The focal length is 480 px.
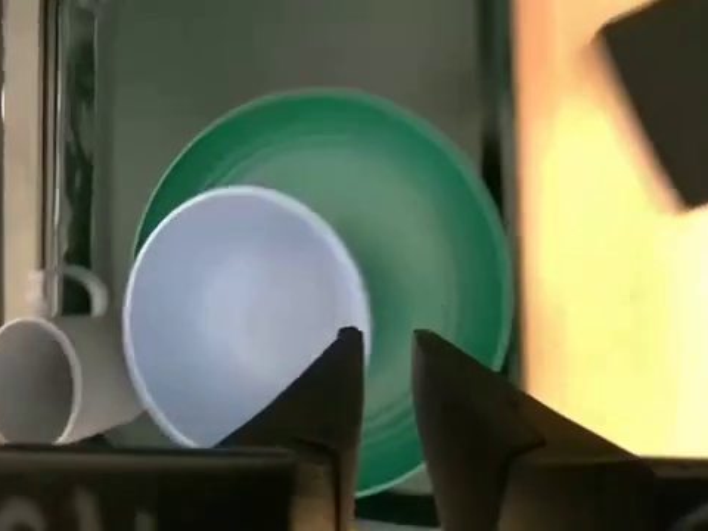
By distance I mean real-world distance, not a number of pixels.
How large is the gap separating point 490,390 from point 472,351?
8.51 inches

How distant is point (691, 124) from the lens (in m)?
0.274

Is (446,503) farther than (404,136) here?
No

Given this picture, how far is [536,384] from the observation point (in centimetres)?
29.1

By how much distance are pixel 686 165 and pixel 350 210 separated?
19.5cm

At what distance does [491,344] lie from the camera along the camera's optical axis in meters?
0.274

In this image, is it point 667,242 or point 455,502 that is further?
point 667,242

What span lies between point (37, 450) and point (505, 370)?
28.1 cm

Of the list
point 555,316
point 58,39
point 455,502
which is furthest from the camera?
point 58,39

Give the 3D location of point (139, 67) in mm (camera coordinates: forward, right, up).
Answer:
(374, -173, 160)

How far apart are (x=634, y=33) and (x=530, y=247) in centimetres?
13.5

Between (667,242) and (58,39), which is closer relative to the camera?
(667,242)

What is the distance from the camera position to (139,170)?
1.236 ft

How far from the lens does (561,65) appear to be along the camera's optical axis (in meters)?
0.298

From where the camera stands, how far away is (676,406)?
0.271 metres

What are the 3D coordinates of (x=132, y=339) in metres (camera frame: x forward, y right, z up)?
(0.278, -0.133, -0.045)

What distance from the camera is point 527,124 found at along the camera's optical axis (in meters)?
0.302

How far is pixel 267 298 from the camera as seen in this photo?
1.030 ft

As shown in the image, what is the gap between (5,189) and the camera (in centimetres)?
42.8

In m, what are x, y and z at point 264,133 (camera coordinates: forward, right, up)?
(0.318, -0.060, 0.089)

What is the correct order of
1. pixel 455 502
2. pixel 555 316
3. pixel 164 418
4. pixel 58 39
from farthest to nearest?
pixel 58 39 → pixel 555 316 → pixel 164 418 → pixel 455 502

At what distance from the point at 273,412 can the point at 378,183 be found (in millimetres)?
261

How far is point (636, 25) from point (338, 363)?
0.302 m
